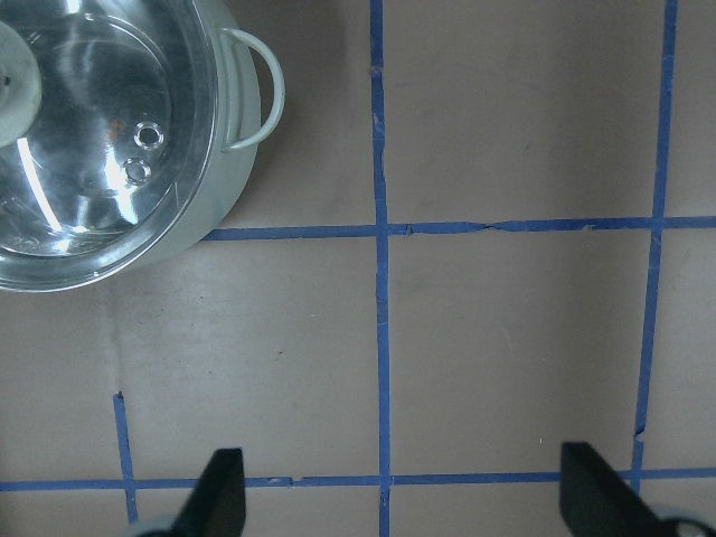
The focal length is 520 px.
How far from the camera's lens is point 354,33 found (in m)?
0.419

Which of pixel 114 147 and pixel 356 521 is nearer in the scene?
pixel 114 147

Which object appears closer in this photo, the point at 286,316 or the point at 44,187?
the point at 44,187

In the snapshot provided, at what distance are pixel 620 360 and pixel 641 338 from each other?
1.08 inches

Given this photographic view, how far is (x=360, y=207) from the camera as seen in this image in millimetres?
445

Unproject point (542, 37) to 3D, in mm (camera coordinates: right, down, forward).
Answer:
(143, -184, 418)

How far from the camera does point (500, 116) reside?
1.411 ft

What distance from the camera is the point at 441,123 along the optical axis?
0.431 metres

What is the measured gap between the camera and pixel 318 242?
17.75 inches

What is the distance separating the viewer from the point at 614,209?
1.454 ft

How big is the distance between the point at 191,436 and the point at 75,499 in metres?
0.137

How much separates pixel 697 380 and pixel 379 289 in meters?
0.304

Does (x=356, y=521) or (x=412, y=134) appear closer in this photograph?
(x=412, y=134)

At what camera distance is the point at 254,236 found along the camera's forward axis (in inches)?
17.72

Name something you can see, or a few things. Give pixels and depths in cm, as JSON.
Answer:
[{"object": "pot", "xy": [241, 168], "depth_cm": 37.2}]

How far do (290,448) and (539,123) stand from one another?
36.6 cm

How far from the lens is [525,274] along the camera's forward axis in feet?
1.491

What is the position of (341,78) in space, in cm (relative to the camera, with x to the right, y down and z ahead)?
(-1.9, -15.3, 42.5)
